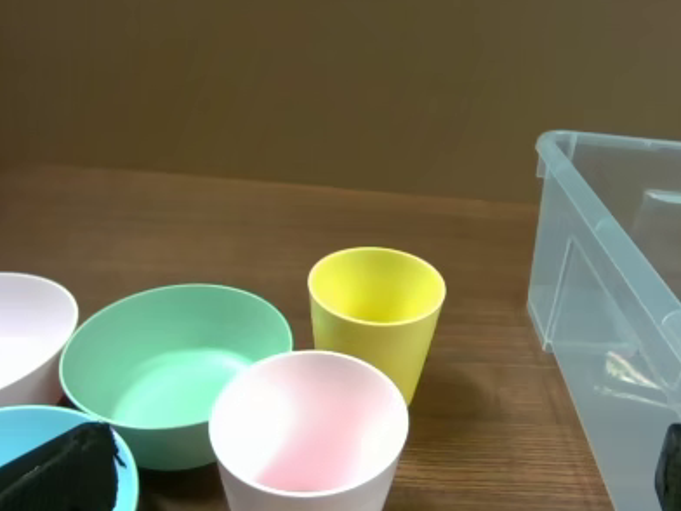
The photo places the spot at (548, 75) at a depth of 54.6 cm.
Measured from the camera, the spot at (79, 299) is 42.5 cm away.
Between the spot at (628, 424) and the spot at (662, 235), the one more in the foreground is the spot at (628, 424).
